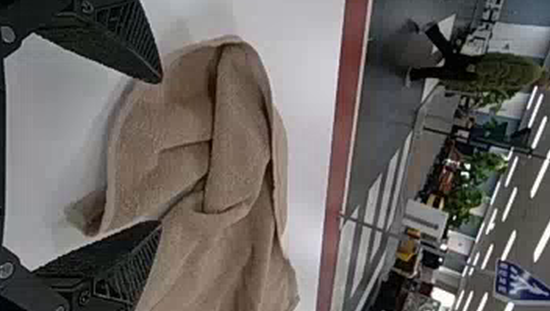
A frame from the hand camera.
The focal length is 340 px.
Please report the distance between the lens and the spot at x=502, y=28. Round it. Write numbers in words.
One thousand one hundred twenty-eight centimetres.

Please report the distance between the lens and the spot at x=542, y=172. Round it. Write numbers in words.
Seven hundred seven centimetres.

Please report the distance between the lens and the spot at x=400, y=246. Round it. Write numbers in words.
Eight hundred fifty-five centimetres.

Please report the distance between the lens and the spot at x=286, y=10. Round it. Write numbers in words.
Thirty-seven centimetres.

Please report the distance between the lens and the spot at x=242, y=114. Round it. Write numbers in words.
Twenty-eight centimetres.

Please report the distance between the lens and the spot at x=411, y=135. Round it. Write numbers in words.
Six hundred twenty-nine centimetres.

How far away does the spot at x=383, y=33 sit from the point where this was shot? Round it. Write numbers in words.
Three hundred twenty-eight centimetres.

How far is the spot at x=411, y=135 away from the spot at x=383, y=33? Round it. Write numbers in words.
Three hundred forty-seven centimetres.

